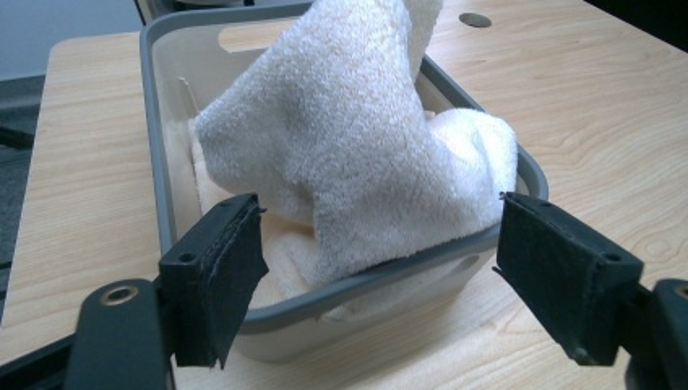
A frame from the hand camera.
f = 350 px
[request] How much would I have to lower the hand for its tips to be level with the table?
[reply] 130 mm
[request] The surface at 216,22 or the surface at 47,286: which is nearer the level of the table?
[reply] The surface at 47,286
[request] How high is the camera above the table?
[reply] 221 mm
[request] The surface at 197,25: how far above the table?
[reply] 80 mm
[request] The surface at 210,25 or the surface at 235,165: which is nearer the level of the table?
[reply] The surface at 210,25
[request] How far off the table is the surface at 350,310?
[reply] 65 mm
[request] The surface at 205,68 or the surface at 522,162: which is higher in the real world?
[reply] The surface at 522,162
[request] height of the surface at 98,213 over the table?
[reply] 0 mm
